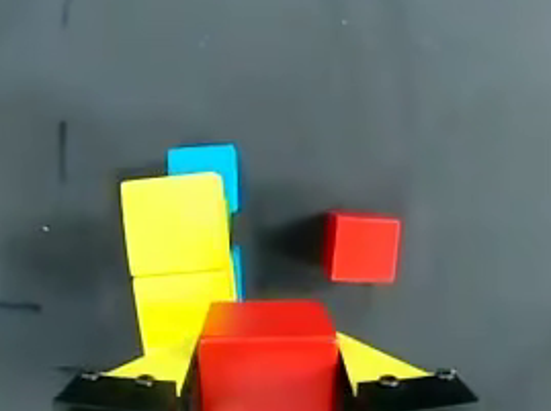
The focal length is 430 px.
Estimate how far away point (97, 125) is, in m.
0.217
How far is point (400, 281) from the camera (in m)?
0.221
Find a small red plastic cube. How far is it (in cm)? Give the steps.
Position in the image: (361, 244)
Edges: (360, 280), (364, 215)
Apparent span = √((364 - 360)² + (280 - 215)²) = 65 px
True span ≈ 3.0 cm
Distance = focal length × true span / apparent span = 430 × 3.0 / 65 = 19.8 cm
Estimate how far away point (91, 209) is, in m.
0.215
